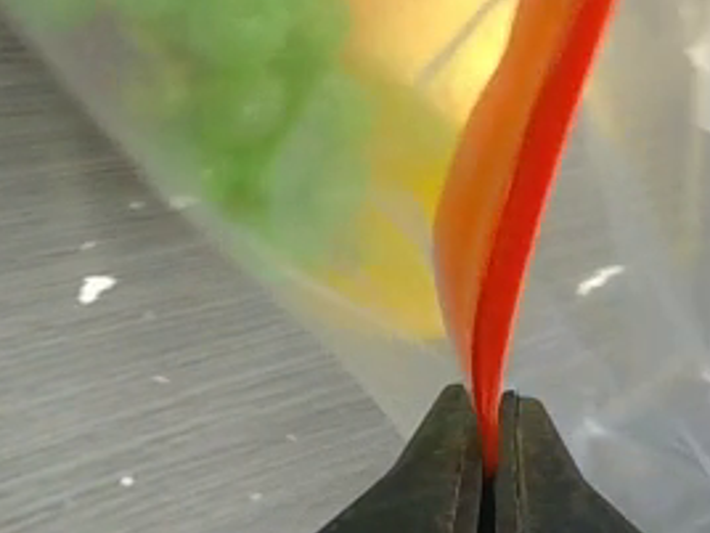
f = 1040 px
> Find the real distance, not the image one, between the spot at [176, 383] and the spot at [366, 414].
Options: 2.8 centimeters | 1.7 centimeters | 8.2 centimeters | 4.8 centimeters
8.2 centimeters
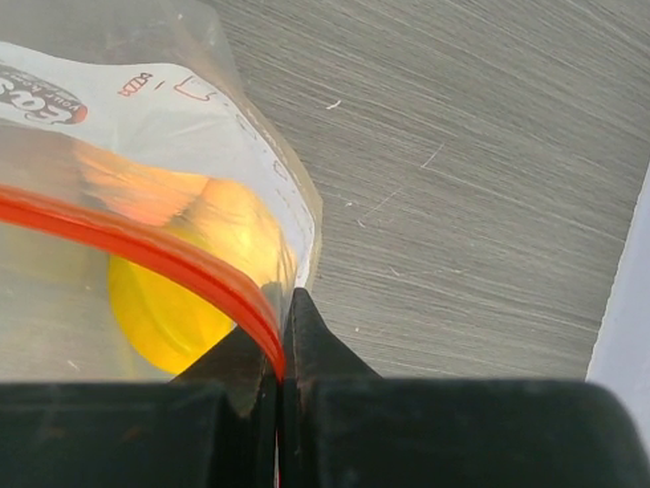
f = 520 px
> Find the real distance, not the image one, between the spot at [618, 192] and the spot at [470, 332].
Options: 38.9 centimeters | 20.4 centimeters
20.4 centimeters
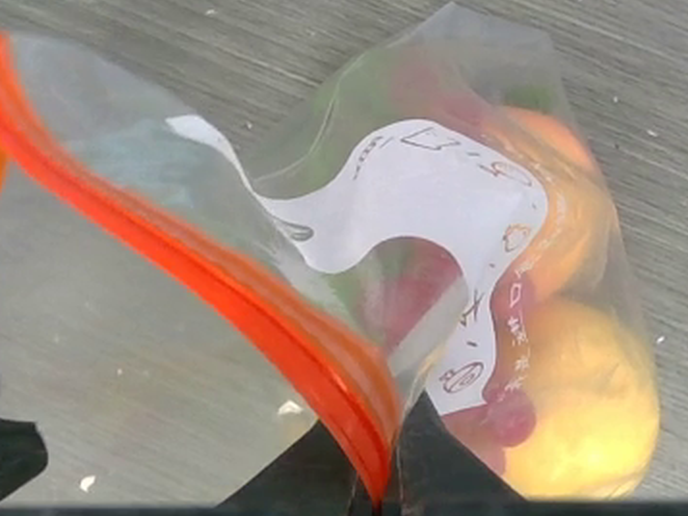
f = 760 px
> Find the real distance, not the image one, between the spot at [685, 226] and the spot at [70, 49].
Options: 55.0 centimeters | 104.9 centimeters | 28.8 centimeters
28.8 centimeters
